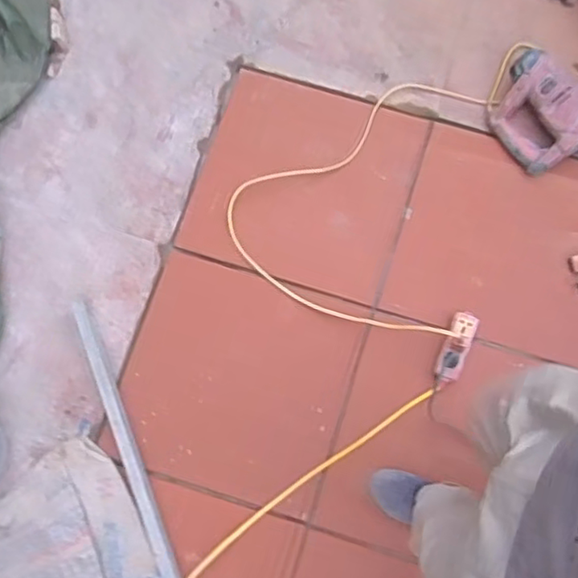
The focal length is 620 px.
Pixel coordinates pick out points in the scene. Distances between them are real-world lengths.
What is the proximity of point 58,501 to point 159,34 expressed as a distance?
1222 mm

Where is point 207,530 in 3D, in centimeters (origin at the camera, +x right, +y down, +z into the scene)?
(-18.0, 53.0, 132.5)

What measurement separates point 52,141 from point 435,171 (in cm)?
98.6

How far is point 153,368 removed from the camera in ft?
4.676

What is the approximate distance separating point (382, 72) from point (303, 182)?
375mm

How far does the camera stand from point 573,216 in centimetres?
152.3

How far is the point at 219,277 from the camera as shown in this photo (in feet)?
4.879

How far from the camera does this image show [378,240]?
153.0 cm

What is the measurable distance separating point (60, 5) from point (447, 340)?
52.89 inches

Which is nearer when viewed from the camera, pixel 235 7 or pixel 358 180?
pixel 358 180

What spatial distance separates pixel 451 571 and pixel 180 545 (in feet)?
2.725

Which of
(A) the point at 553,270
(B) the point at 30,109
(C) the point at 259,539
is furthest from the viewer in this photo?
(B) the point at 30,109

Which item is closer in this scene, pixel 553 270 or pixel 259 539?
pixel 259 539

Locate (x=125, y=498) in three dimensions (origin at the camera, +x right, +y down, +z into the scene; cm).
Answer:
(-36.1, 46.6, 135.1)

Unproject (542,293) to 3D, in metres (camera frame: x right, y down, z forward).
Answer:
(0.612, 0.012, 1.464)

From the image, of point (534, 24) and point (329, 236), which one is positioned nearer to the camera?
point (329, 236)

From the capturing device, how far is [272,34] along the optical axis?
5.642 ft

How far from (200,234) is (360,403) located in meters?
0.560

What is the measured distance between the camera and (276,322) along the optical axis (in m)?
1.447

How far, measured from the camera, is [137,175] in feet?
5.204

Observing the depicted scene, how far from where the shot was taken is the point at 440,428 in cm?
134.7

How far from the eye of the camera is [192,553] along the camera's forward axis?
131.0 centimetres

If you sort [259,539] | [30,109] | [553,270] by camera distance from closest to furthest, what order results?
1. [259,539]
2. [553,270]
3. [30,109]
